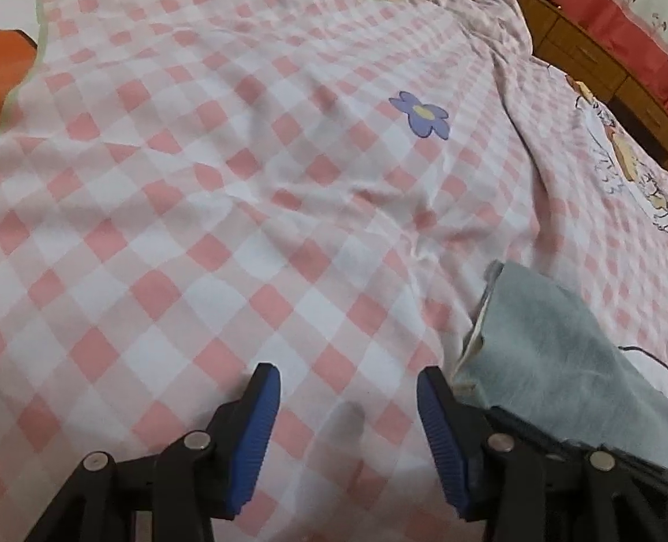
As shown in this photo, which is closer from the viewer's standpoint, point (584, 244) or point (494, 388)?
point (494, 388)

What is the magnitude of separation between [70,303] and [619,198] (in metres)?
0.526

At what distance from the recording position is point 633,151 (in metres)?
0.491

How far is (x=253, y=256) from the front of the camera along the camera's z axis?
15.7cm

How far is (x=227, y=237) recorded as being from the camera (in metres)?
0.155

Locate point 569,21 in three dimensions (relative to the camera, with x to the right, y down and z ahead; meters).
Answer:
(1.229, -1.349, 1.214)

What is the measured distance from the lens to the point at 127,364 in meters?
0.106

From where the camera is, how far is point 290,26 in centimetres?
27.1

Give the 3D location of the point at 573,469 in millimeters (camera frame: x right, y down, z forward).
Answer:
(59, 49, 63)

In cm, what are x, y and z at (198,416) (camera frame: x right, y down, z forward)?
(-4.7, 4.9, 10.8)

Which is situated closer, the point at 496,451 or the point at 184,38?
the point at 496,451

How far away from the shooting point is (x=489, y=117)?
12.03 inches

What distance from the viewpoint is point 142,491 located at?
0.062 m

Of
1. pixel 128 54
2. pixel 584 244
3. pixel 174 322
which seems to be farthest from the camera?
pixel 584 244

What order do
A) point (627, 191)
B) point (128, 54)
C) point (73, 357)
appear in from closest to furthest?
point (73, 357)
point (128, 54)
point (627, 191)

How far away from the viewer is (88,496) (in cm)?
5.2

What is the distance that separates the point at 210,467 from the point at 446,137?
0.247m

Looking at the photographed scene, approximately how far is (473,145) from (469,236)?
85 mm

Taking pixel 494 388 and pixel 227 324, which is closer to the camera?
pixel 227 324

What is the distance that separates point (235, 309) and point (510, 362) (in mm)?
146

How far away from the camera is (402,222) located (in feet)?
0.711

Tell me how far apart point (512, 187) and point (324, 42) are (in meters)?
0.207

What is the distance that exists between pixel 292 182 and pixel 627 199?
44.4cm
